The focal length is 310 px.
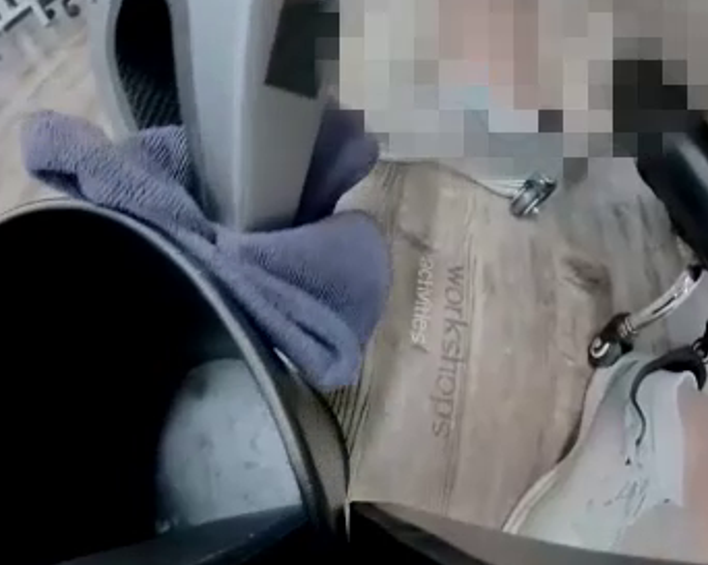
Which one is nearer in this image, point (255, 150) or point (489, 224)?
point (255, 150)

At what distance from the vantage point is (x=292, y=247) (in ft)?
0.291

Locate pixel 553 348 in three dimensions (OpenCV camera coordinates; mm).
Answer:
(232, 68, 324)

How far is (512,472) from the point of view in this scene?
26.4 cm

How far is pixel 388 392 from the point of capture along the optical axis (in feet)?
0.975

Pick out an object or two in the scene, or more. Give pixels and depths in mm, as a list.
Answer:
- cloth (274, 270): 87 mm

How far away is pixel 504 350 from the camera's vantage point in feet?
1.051

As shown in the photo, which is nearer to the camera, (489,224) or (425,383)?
(425,383)

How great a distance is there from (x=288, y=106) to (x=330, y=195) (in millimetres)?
49

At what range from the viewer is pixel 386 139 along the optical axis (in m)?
0.410

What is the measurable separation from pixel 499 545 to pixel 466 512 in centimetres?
26.0

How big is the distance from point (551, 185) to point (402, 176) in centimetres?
19.0

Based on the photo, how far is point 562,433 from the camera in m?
0.283

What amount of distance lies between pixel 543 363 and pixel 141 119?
39.0cm

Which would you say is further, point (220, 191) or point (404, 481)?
point (404, 481)

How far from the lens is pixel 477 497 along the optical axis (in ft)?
0.829

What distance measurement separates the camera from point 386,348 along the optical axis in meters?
0.317

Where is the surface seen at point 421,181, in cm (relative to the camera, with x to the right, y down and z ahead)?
(8.8, -13.6, 41.6)
